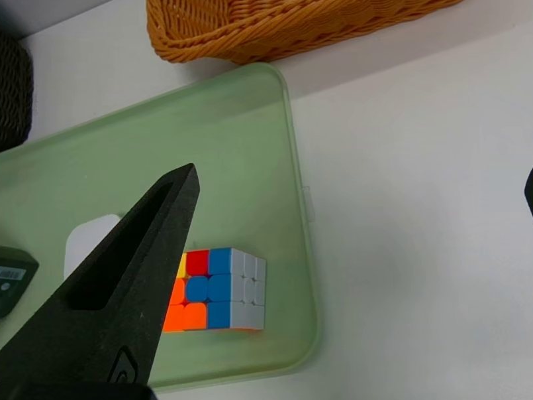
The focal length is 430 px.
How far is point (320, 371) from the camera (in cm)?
31.6
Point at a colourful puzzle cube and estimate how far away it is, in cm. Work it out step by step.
Location: (221, 276)
Edges: (214, 249), (214, 329)
Span in the image = 329 - 249 = 80 px
True span: about 5.5 cm
Depth = focal length * true span / span in the image = 430 * 5.5 / 80 = 29.6 cm
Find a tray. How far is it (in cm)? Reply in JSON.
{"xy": [73, 177], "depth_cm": 44.3}
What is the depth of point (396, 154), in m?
0.343
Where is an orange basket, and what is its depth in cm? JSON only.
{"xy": [218, 6], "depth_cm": 41.9}
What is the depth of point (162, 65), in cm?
45.0
